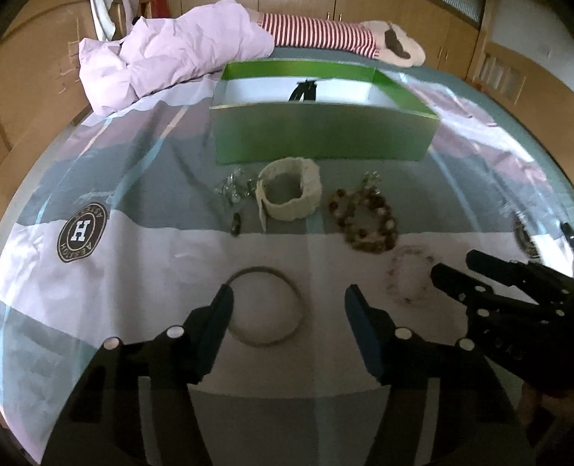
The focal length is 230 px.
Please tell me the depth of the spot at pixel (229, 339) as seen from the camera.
141 millimeters
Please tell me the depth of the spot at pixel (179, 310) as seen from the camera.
149 millimeters
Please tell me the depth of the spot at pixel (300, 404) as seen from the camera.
118 millimeters
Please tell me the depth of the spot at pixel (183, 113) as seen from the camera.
321 millimeters
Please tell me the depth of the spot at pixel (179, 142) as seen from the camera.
267 millimeters
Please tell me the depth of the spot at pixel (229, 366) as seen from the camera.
130 millimeters
